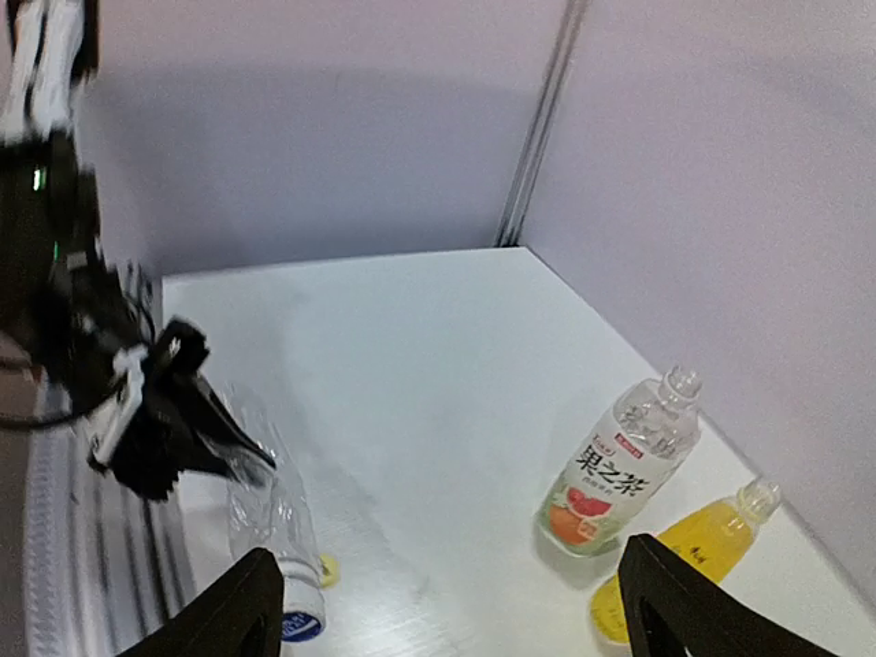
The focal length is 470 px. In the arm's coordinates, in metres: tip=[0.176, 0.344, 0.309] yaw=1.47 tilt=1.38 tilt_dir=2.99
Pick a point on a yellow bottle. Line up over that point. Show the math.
Yellow bottle: pixel (719, 533)
Spot straight below the gripper: below the image
Error right in the image ≈ 0.242 m
Error up in the image ≈ 0.080 m
Image right, in the arm's axes = (cos(yaw), sin(yaw)) = (cos(1.47), sin(1.47)) = (0.101, 0.995)
Image up, in the arm's axes = (-sin(yaw), cos(yaw)) = (-0.995, 0.101)
Move = error right · image right + error up · image up = 0.242 · (0.101, 0.995) + 0.080 · (-0.995, 0.101) = (-0.055, 0.249) m
Goal = tip + move = (0.176, 0.344) + (-0.055, 0.249) = (0.121, 0.593) m
Distance to move = √((-0.055)² + 0.249²) = 0.255 m
Lined up before moving (within 0.02 m)? 0.255 ≥ 0.02, so no
